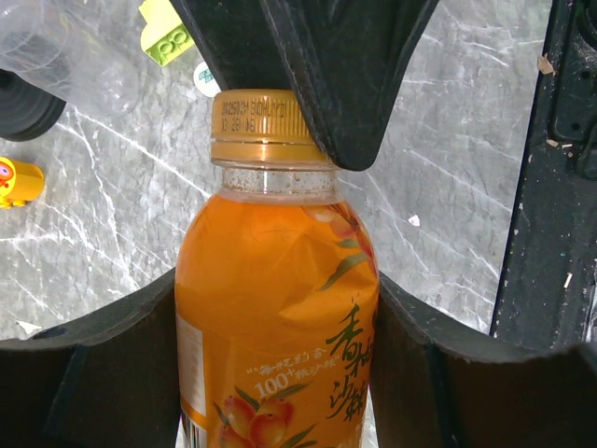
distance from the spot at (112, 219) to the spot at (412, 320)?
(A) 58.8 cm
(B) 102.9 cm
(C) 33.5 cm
(C) 33.5 cm
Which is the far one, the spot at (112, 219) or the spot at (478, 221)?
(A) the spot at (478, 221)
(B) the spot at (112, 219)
(B) the spot at (112, 219)
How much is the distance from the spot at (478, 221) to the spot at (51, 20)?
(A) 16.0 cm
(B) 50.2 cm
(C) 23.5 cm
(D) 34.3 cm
(D) 34.3 cm
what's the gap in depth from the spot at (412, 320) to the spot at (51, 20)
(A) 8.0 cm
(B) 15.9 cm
(B) 15.9 cm
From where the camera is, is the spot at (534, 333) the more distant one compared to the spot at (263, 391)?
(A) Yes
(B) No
(A) Yes
